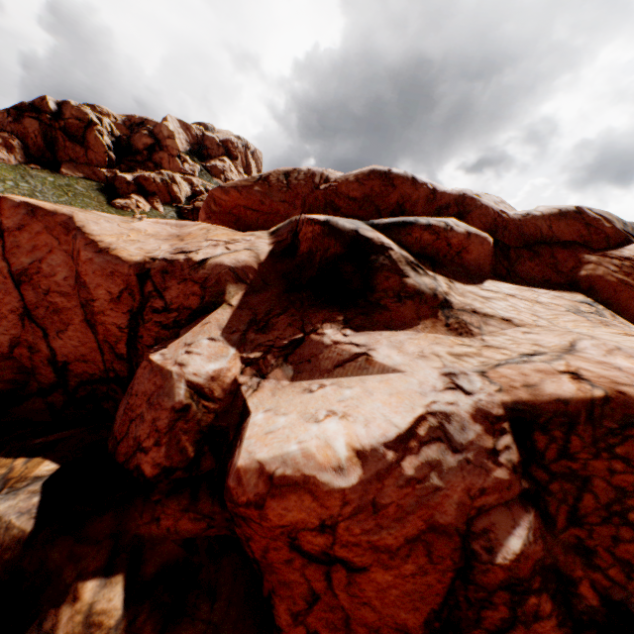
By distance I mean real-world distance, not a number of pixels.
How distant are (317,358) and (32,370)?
15214 millimetres

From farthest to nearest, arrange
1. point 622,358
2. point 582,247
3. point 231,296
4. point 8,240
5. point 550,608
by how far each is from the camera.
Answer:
1. point 582,247
2. point 8,240
3. point 231,296
4. point 622,358
5. point 550,608

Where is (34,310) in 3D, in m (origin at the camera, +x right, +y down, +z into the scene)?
(-14.33, -0.33, 16.06)

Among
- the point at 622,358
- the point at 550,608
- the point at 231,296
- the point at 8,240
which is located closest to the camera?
the point at 550,608

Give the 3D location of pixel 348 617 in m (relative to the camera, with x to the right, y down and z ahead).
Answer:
(0.71, 6.88, 7.25)

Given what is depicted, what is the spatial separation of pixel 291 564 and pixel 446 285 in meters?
11.9

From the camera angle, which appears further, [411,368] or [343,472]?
[411,368]

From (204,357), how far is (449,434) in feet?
26.6

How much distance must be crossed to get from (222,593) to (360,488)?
5602 millimetres

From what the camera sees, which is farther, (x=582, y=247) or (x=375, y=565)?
(x=582, y=247)

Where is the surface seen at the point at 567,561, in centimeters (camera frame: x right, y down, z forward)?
(515, 503, 653)

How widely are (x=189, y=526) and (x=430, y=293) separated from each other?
11.8 m

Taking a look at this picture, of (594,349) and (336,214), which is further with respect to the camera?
(336,214)

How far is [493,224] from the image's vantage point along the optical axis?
64.6ft

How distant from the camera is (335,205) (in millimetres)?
21234

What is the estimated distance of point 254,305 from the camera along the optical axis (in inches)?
557

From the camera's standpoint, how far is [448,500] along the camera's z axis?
6863mm

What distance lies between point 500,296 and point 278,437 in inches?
482

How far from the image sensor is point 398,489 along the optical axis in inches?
261

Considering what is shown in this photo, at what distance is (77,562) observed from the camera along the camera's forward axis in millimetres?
8094

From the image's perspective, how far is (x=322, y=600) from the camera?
7.39 metres

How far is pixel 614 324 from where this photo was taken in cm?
1262

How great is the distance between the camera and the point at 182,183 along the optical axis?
63.0m
